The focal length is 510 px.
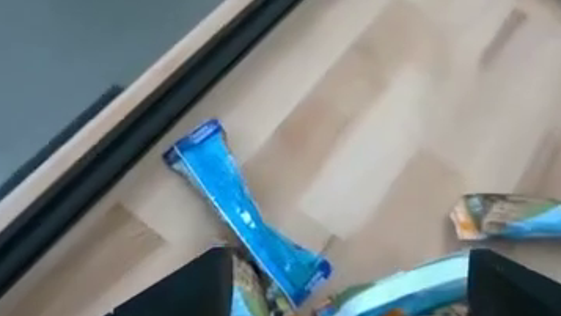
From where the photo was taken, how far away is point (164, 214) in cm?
31.6

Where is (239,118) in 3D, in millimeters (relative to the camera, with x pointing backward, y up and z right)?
(-352, 27, -27)

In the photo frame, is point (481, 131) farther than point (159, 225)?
Yes

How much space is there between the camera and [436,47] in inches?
16.00

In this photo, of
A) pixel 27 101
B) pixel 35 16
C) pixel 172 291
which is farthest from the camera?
pixel 35 16

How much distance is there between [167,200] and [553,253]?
0.265 m

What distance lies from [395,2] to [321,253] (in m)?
0.224

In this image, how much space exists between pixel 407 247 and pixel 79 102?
3.666 feet

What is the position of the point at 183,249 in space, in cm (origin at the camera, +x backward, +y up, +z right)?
(-30.8, -5.5, -5.8)

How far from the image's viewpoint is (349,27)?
40.1 centimetres

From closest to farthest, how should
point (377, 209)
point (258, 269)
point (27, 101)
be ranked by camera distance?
1. point (258, 269)
2. point (377, 209)
3. point (27, 101)

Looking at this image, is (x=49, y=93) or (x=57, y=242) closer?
(x=57, y=242)

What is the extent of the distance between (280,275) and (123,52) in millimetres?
1193

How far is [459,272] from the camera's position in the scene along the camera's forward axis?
29.4 cm

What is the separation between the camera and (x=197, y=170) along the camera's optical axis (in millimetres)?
311

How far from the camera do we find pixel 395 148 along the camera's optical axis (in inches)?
14.21

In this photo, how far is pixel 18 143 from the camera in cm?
120.7

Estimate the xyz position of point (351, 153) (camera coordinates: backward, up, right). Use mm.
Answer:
(-354, 3, 50)

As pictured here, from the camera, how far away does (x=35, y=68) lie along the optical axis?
1295mm

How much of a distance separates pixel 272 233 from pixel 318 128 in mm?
100

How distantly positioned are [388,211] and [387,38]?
0.145 meters

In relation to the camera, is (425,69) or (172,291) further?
(425,69)

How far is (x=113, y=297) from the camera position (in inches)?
11.43
